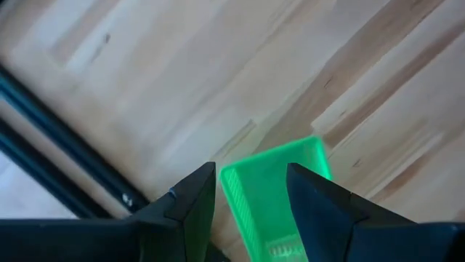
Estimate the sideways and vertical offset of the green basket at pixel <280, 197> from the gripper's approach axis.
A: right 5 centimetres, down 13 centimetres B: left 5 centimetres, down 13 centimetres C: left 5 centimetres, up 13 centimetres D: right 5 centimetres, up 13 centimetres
A: right 5 centimetres, down 13 centimetres

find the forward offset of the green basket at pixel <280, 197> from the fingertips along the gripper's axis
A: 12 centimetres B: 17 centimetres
B: 17 centimetres

